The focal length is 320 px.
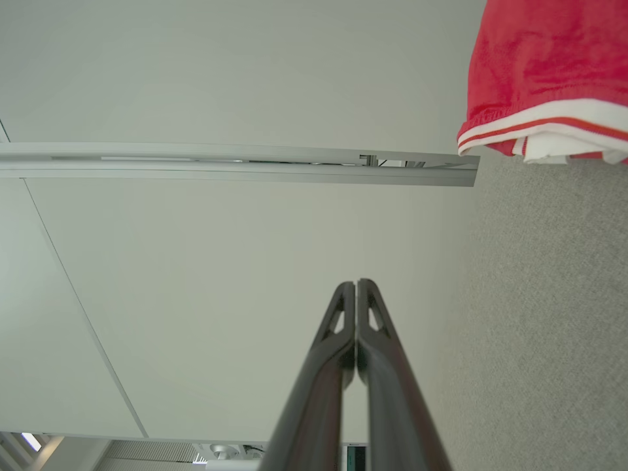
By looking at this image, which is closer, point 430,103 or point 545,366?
point 545,366

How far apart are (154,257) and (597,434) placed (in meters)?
0.783

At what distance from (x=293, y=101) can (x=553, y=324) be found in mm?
546

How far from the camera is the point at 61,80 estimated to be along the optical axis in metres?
0.611

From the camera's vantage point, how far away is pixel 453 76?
557 mm

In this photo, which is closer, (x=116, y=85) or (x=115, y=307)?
(x=116, y=85)

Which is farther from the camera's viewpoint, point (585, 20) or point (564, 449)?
point (564, 449)

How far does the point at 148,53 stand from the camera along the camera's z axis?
579 mm

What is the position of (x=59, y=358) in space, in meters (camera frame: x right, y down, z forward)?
(-0.680, 0.329, 0.923)

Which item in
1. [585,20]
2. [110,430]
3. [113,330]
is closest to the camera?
[585,20]

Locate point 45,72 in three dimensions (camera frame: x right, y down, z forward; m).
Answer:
(-0.476, -0.290, 0.606)

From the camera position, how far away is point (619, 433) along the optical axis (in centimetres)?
14.0

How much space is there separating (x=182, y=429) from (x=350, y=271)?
2.574 ft

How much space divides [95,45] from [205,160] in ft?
0.836

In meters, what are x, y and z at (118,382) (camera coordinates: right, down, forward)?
(-0.547, 0.415, 0.963)

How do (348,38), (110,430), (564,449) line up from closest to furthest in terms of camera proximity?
1. (564,449)
2. (348,38)
3. (110,430)

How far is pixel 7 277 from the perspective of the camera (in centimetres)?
80.6

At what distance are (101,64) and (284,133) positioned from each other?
0.332 meters

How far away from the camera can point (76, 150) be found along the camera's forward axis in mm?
631

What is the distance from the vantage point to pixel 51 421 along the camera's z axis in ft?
3.538

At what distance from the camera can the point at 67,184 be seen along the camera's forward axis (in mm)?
682

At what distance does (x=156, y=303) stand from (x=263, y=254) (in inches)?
11.92

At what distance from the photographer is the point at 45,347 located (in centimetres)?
90.6
